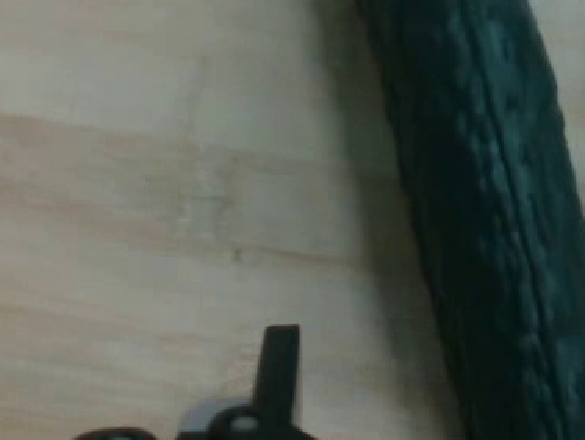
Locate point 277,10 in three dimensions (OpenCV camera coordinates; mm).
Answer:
(-4, -54, 241)

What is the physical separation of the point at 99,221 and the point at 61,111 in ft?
0.10

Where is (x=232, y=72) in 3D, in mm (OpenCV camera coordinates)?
(-15, -37, 240)

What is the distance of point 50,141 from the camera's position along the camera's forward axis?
242mm

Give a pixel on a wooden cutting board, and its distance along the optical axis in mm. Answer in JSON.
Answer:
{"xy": [89, 119], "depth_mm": 242}

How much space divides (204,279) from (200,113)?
42mm

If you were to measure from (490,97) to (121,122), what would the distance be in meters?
0.10

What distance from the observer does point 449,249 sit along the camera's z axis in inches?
7.71

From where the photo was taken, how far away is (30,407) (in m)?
0.23

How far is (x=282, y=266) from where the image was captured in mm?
232

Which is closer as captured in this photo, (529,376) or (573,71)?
(529,376)

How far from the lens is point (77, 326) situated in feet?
0.77

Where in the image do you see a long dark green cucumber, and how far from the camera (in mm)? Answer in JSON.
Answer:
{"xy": [479, 72], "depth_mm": 191}

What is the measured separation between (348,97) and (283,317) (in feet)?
0.19

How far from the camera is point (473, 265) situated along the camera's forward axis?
191mm

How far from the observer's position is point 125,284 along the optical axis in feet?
0.77

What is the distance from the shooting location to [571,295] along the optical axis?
186mm

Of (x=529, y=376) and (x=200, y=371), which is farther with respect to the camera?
(x=200, y=371)
